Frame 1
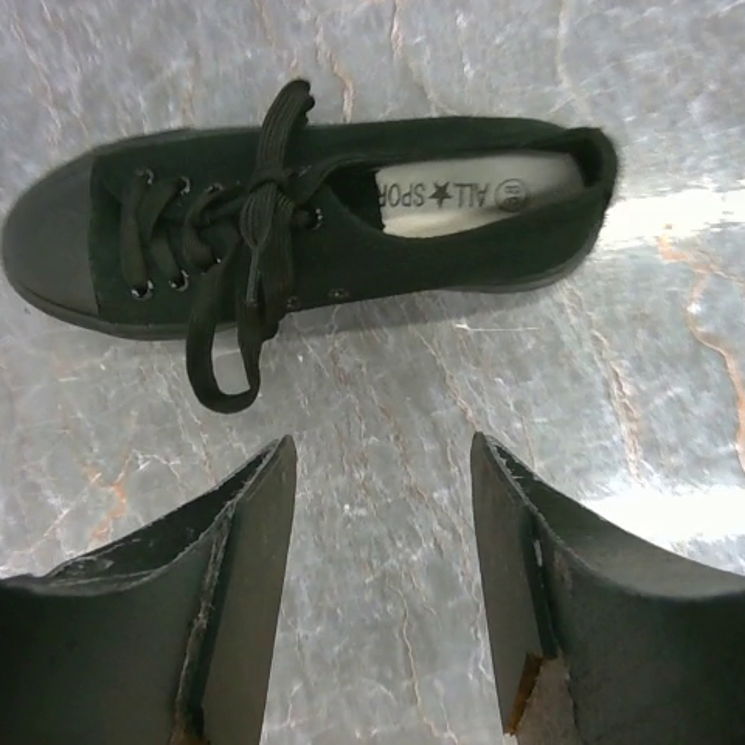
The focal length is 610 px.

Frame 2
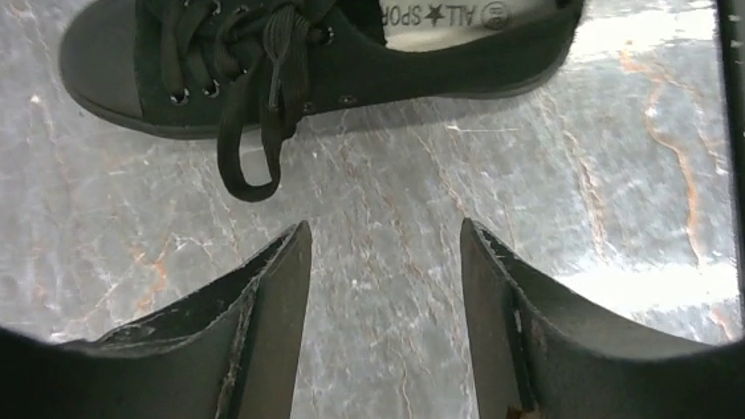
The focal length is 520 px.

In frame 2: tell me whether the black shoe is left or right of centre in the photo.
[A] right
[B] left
B
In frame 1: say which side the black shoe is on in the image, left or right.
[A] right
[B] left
B
